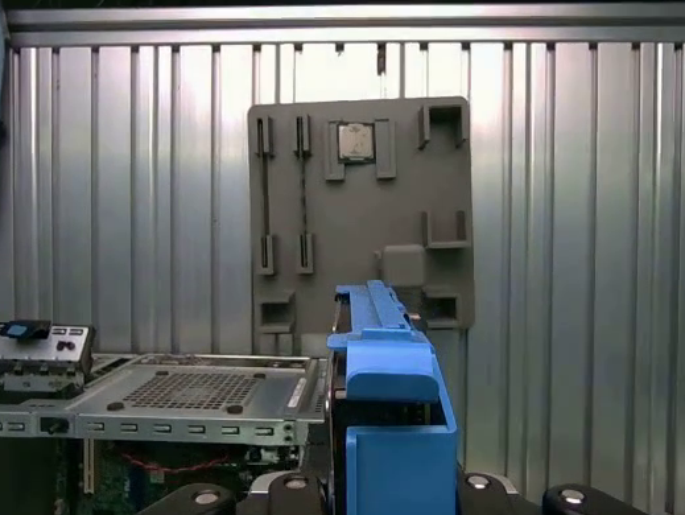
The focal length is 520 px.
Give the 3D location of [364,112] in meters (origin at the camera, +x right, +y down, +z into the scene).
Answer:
(0.021, -0.136, 0.486)

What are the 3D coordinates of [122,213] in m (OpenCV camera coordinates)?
(-0.216, -0.043, 0.511)

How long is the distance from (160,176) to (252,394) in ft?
0.800

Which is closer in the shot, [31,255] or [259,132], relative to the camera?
[259,132]

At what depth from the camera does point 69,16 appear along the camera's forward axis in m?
0.504

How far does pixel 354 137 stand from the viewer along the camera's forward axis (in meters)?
0.480

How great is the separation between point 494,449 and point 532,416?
0.049 m

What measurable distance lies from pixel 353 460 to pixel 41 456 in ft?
1.624

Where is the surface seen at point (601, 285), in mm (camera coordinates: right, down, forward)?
(246, 27, 491)

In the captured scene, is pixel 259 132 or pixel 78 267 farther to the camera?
pixel 78 267

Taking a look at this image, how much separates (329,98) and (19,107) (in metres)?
0.306

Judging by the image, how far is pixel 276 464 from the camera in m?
0.488

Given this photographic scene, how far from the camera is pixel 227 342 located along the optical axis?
1.679 ft

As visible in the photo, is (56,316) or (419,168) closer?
(419,168)

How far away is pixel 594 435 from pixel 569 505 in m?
0.451

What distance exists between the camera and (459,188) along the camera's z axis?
48.7 cm

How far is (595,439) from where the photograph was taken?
49.7cm

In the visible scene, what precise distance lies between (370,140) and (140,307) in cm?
27.5

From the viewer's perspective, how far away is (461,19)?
48.8 centimetres

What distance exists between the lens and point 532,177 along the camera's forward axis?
0.491 m

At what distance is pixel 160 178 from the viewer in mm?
508
